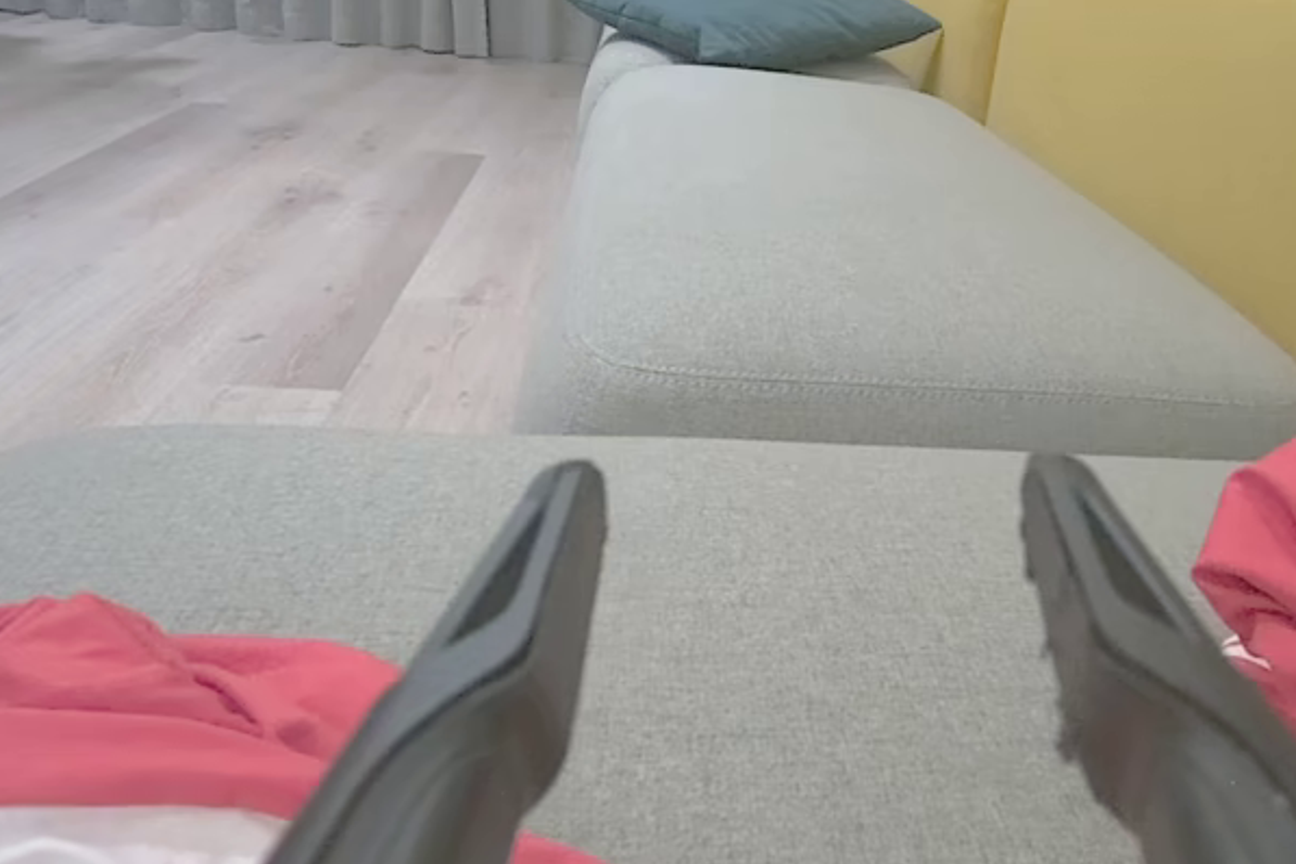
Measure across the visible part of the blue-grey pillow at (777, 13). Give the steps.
Actual span ≈ 58.6 cm
Edges: (585, 13), (925, 13)
Apparent span = 925 − 585 = 340 px
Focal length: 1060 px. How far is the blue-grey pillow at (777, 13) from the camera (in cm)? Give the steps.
Depth = focal length × actual span / apparent span = 1060 × 58.6 / 340 = 182.7 cm
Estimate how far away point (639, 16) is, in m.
1.73
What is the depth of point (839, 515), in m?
0.43
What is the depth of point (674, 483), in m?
0.45
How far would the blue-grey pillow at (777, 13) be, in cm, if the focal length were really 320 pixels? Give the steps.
Depth = focal length × actual span / apparent span = 320 × 58.6 / 340 = 55.2 cm
